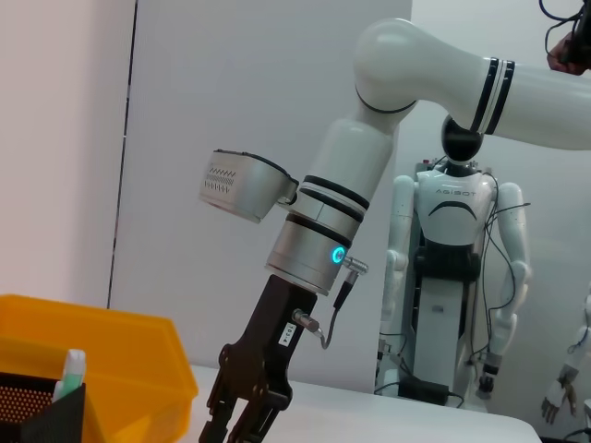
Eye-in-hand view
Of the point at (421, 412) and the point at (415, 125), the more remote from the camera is the point at (415, 125).
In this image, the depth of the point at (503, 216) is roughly 2.17 m.
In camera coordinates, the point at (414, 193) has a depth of 2.28 m.
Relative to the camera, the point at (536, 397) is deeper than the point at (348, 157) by 2.03 m.
